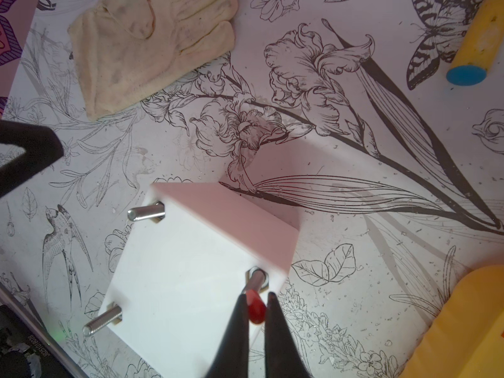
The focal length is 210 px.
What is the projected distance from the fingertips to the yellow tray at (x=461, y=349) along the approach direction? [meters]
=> 0.023 m.
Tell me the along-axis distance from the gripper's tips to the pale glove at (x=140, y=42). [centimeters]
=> 25.5 cm.
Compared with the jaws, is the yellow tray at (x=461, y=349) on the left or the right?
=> Right.
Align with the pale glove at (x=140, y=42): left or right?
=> Left.
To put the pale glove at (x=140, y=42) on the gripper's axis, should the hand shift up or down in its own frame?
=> Up.
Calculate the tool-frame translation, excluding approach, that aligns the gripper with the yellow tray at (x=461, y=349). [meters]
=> Right 0.142 m, then down 0.073 m.
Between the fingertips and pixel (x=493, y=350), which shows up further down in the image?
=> Pixel (x=493, y=350).
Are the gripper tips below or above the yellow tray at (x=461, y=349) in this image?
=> Above.
